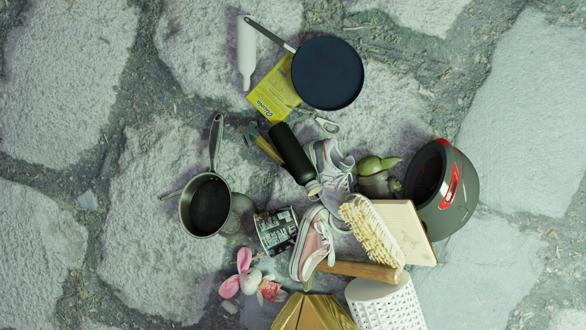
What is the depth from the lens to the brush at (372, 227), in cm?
110.0
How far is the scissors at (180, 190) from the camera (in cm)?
125.2
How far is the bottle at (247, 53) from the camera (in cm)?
113.9
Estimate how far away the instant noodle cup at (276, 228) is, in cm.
117.7
